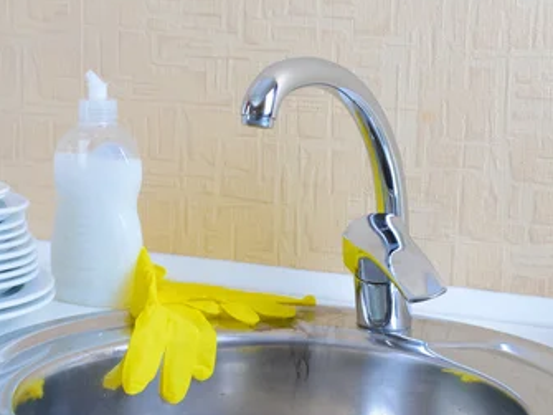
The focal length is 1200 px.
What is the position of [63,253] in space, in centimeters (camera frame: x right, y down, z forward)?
(-22, 5, 125)

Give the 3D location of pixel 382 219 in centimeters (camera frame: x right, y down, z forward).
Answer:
(10, 1, 118)

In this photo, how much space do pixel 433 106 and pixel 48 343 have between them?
0.47 m

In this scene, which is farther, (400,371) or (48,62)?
(48,62)

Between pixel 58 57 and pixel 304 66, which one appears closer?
pixel 304 66

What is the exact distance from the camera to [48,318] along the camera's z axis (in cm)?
121

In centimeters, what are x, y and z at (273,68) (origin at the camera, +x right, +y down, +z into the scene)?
(0, -13, 108)

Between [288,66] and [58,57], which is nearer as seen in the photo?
[288,66]

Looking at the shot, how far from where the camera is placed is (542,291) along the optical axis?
4.17 ft

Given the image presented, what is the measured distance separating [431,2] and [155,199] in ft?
1.27

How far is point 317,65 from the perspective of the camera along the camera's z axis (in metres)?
1.13

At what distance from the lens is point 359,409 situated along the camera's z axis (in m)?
1.18

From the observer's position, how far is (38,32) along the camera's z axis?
141cm

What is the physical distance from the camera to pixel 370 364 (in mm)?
1170

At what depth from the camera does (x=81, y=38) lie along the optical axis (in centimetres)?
139

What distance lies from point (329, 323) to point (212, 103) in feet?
0.97

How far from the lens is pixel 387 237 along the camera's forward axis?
3.83 ft

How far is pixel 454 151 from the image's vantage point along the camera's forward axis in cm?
127

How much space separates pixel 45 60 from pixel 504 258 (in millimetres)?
579

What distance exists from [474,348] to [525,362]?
5 centimetres

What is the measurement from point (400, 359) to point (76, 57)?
536 millimetres
